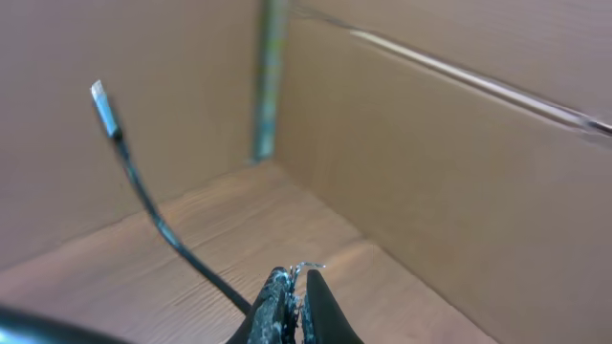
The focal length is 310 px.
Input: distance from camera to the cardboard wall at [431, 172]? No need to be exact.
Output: 0.58 m
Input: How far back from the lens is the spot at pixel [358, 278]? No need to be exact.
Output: 0.67 m
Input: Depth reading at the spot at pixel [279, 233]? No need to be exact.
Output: 0.74 m
